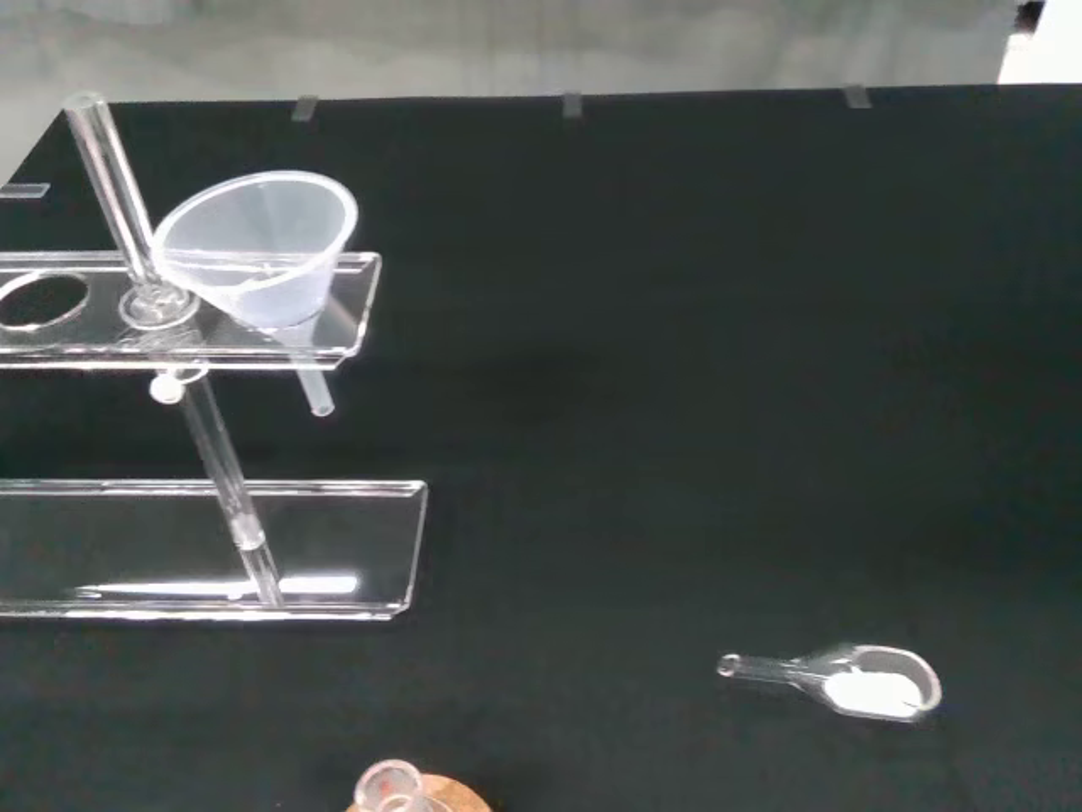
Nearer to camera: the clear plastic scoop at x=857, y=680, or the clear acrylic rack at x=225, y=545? The clear plastic scoop
